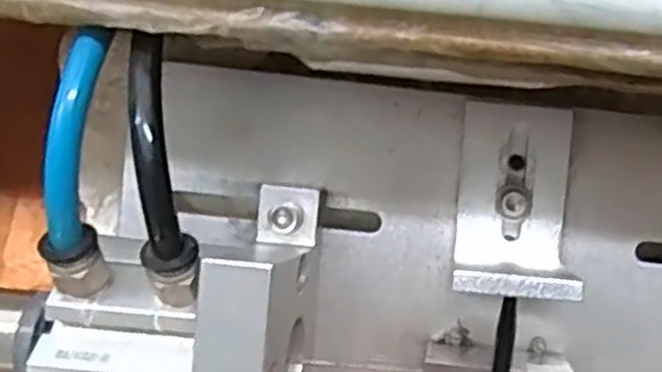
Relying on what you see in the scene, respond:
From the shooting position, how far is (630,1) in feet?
0.564

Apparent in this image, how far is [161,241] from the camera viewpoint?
213 mm

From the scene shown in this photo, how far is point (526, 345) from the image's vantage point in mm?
262

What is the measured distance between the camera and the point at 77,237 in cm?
22.0

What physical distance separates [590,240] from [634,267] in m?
0.019

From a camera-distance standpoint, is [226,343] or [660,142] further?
[660,142]

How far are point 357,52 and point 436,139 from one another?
77mm

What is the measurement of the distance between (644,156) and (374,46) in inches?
4.68

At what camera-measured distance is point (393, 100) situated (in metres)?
0.270

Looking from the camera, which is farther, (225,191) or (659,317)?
(225,191)

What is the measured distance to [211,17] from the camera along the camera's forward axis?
0.204m

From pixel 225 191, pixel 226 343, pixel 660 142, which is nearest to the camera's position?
pixel 226 343

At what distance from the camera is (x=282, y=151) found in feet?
0.912

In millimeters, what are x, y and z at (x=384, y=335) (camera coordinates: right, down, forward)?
(20, 54, 273)

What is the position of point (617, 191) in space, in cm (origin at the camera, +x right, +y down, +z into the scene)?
(10.1, 0.2, 25.7)

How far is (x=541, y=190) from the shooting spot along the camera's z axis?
0.255 metres

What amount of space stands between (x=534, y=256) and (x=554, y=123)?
0.154 ft

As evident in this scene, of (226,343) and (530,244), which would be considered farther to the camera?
(530,244)

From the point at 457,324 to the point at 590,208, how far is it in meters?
0.063

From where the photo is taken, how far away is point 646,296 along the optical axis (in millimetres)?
255

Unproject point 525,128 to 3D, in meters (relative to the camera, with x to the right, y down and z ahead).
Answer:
(0.068, -0.020, 0.257)

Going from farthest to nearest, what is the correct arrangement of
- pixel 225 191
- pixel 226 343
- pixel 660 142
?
pixel 225 191
pixel 660 142
pixel 226 343

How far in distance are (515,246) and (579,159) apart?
0.126 feet
